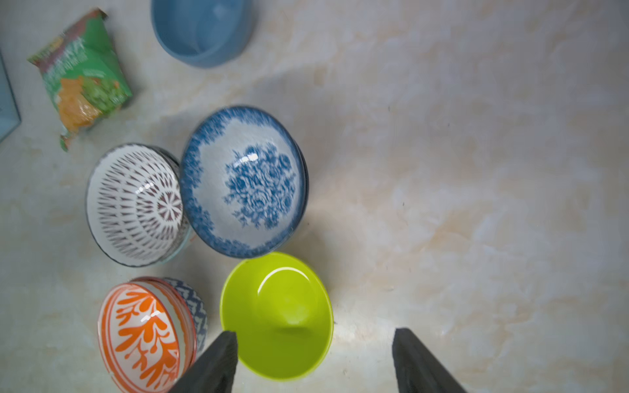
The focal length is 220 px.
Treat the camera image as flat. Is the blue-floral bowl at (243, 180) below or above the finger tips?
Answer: above
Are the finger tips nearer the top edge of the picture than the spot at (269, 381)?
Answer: yes
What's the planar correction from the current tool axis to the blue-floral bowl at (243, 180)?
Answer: left: 7.1 cm, up: 0.8 cm
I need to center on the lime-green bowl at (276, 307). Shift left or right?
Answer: left
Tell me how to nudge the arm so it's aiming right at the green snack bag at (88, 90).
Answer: left: 27.8 cm, up: 8.5 cm
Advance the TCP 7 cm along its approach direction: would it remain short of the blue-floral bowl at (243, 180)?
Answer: yes
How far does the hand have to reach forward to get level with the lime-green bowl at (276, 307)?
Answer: 10.8 cm
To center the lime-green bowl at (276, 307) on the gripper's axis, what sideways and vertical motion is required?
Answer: left: 4.0 cm, down: 11.5 cm
